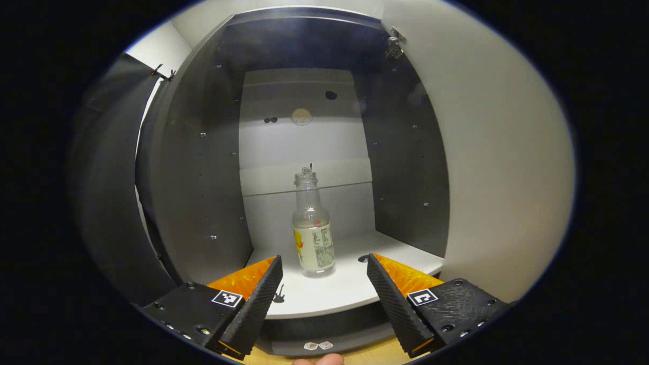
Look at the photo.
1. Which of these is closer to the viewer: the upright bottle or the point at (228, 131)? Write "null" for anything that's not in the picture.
upright bottle
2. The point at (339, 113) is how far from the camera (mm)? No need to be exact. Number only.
426
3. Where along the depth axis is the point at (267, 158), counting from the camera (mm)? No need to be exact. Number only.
377
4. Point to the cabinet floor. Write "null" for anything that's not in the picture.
(340, 293)
